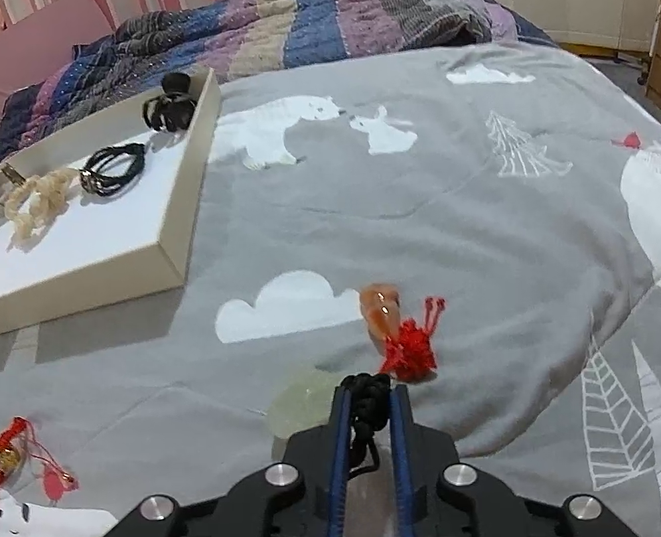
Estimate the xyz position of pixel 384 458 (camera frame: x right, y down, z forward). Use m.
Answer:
(0.019, 0.070, 0.139)

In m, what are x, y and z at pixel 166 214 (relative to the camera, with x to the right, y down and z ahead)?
(-0.087, -0.029, 0.202)

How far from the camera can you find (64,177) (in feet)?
0.982

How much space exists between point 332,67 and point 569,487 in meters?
0.390

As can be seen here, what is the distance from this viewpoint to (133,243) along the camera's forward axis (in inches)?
9.75

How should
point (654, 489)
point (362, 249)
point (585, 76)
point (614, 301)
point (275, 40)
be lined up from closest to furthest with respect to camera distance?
1. point (654, 489)
2. point (614, 301)
3. point (362, 249)
4. point (585, 76)
5. point (275, 40)

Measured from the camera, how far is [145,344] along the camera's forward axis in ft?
0.639

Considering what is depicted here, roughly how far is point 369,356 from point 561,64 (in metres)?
0.354

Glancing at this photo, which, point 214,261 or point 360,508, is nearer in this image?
point 360,508

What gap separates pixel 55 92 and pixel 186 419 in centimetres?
177.0

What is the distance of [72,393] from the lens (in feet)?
0.598

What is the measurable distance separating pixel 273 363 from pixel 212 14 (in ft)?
5.678

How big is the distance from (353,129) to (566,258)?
16.9 centimetres

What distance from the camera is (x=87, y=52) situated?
5.587ft

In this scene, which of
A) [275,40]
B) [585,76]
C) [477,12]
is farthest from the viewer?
[275,40]

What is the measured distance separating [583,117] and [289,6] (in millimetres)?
1490

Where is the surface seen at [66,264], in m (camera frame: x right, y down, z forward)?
(-0.192, -0.005, 0.252)

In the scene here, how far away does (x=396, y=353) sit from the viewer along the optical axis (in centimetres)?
15.9

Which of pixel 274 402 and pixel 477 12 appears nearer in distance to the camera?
pixel 274 402

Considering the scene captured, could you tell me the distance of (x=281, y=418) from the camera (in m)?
0.150

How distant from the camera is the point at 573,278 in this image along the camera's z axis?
0.170m

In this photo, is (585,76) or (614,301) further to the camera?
(585,76)

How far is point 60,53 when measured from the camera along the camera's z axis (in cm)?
178.8
